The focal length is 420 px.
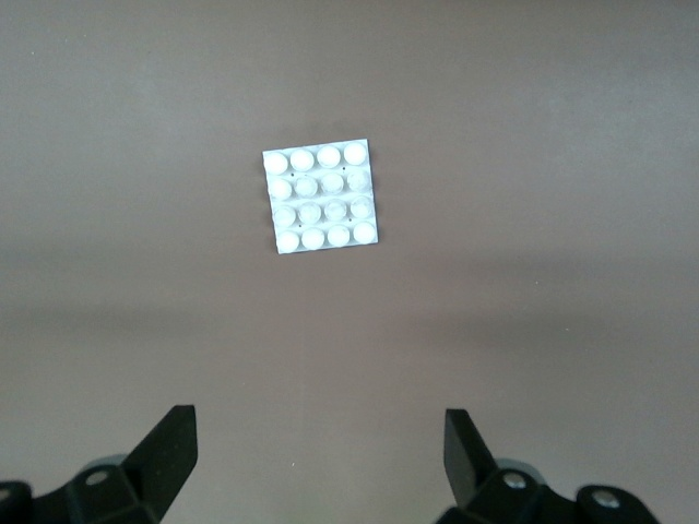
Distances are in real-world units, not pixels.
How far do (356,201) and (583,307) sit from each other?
330mm

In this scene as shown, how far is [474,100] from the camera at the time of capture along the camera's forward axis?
500 millimetres

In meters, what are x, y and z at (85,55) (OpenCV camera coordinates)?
(-0.313, -0.245, 0.492)

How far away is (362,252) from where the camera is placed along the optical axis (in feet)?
1.77

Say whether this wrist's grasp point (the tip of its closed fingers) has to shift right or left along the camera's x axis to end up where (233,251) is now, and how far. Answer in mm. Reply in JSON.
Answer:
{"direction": "left", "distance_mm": 142}

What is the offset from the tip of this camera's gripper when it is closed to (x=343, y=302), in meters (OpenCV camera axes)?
(-0.001, -0.008, 0.390)

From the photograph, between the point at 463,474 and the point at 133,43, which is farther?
the point at 133,43

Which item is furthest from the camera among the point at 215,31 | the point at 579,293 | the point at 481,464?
the point at 579,293

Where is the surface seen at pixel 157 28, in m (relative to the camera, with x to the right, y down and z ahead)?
(-0.226, -0.273, 0.485)

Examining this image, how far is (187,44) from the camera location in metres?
0.49

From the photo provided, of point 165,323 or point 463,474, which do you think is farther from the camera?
point 165,323

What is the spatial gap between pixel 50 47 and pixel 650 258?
0.78 meters

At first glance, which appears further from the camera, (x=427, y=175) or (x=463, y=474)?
(x=427, y=175)

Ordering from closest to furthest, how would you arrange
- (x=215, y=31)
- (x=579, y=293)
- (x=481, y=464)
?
1. (x=481, y=464)
2. (x=215, y=31)
3. (x=579, y=293)

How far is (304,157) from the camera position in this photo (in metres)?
0.50

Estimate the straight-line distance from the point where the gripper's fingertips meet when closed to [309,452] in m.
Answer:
0.49

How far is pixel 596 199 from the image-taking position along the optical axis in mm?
523

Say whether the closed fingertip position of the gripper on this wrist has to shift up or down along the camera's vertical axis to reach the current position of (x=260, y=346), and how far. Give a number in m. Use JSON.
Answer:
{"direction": "down", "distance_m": 0.052}

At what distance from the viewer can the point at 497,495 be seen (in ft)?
0.33

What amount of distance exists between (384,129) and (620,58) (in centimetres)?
28.6

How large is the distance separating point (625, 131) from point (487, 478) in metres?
0.54

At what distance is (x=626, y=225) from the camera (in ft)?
1.74

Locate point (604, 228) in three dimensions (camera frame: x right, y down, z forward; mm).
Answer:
(319, -44, 531)

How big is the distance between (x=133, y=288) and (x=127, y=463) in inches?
18.65

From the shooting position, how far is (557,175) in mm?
517

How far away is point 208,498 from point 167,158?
488 mm

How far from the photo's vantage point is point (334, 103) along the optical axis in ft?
1.65
